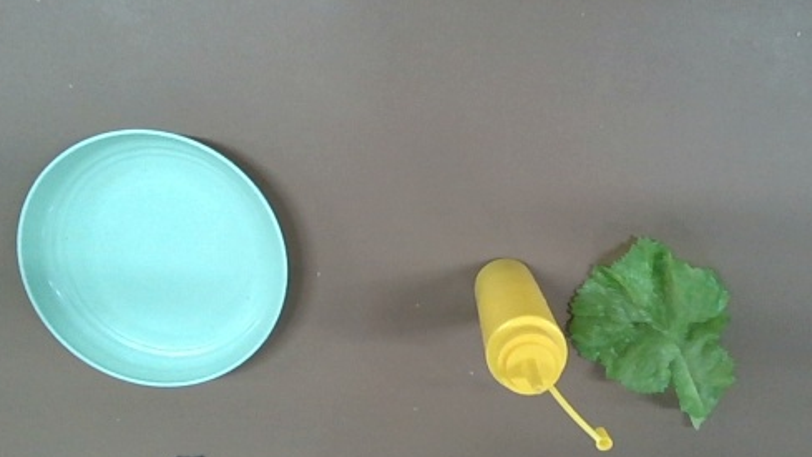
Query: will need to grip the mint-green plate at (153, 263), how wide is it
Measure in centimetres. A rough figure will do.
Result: Something like 20 centimetres.
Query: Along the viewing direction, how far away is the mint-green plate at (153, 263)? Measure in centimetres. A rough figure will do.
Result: Maybe 49 centimetres.
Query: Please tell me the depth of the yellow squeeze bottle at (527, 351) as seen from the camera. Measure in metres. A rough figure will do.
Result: Depth: 0.36 metres.
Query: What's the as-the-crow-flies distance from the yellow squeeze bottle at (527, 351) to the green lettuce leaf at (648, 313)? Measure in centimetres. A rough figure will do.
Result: I'd say 18 centimetres.
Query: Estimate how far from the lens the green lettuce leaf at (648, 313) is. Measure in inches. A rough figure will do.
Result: The green lettuce leaf at (648, 313) sits about 20 inches away.
